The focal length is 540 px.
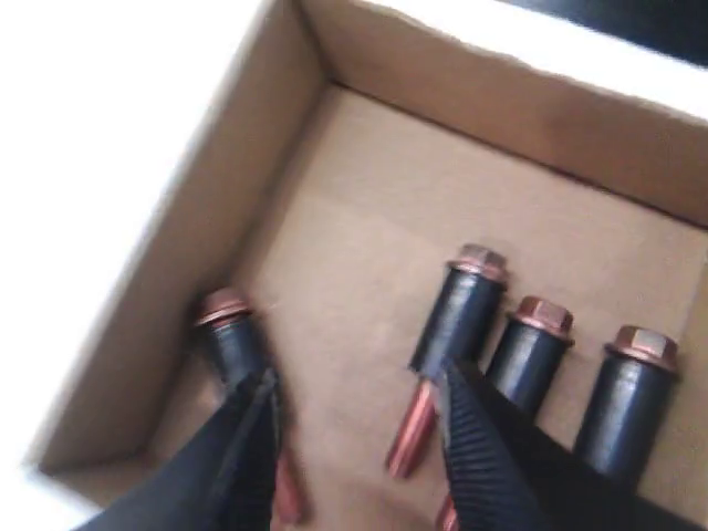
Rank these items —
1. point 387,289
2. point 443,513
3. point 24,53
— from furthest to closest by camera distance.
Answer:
1. point 24,53
2. point 387,289
3. point 443,513

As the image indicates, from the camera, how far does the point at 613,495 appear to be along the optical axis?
67mm

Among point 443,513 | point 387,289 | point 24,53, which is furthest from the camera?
point 24,53

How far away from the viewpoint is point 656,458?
18.3 centimetres

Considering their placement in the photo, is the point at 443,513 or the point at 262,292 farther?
the point at 262,292

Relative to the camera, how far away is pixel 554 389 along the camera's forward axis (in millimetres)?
202

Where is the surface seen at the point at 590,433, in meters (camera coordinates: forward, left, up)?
(0.184, -0.078, -0.063)

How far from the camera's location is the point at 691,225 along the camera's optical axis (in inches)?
8.30

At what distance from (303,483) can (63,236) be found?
153 mm

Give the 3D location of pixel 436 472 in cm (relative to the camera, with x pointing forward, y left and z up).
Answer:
(19.8, -2.8, -8.2)

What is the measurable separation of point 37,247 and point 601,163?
24.1 cm

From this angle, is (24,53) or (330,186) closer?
(330,186)

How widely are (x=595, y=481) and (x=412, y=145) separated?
183 millimetres

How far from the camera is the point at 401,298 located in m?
0.217

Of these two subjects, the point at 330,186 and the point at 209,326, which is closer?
the point at 209,326

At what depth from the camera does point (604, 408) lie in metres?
0.184

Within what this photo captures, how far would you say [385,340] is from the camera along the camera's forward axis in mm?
213

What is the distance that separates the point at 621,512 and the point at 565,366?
149mm

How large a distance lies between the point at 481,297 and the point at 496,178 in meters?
0.058

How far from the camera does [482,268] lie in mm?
197

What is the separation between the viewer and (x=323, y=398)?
0.210 metres

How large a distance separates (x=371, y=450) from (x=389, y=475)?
0.011m

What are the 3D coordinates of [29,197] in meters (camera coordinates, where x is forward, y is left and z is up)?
(0.256, 0.153, 0.023)
